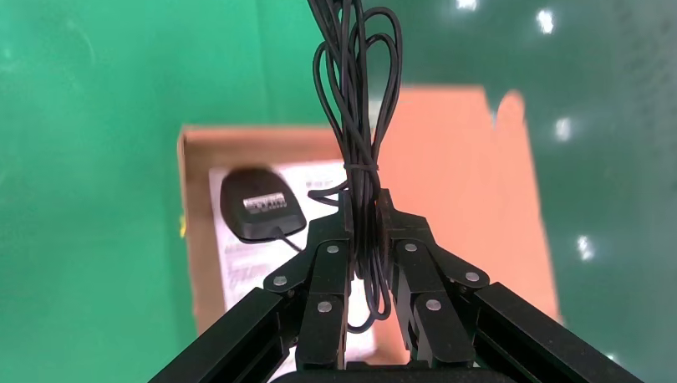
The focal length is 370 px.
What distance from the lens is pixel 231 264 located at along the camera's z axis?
32.8 cm

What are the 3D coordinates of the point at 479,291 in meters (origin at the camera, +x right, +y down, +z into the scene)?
(0.037, 0.026, 0.094)

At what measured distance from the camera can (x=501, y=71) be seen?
0.556 m

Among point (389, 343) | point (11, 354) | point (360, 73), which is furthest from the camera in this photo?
point (389, 343)

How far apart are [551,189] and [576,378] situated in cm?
53.5

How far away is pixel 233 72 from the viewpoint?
0.359 m

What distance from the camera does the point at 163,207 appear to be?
31.0 cm

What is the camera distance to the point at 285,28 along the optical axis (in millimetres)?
395

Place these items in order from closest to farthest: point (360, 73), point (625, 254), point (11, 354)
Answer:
point (360, 73) < point (11, 354) < point (625, 254)

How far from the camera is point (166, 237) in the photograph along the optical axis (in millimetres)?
307

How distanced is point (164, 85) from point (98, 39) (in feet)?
0.197

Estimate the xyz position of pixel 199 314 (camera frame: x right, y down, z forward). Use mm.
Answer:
(-119, 104, 308)

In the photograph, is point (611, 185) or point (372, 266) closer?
point (372, 266)

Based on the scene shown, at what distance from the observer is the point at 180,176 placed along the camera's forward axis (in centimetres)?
32.1

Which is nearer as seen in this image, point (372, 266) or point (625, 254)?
point (372, 266)

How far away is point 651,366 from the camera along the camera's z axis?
0.520m

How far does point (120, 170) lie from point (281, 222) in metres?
0.138

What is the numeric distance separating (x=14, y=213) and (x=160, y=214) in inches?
3.76

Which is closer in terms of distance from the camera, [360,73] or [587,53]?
[360,73]

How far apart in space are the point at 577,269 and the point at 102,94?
2.024 feet

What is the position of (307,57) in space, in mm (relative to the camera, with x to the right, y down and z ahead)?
(-34, -147, 402)

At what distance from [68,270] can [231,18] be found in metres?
0.268

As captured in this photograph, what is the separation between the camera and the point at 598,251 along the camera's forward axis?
539mm
